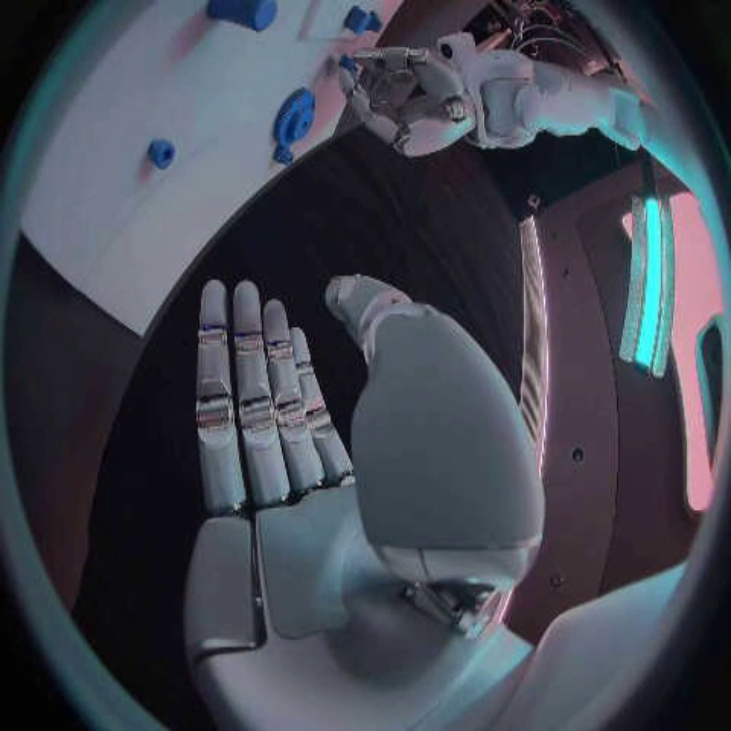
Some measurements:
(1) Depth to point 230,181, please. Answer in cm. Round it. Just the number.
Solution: 15
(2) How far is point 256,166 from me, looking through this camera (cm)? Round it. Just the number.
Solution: 18
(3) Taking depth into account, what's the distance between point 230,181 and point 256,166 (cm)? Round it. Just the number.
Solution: 4
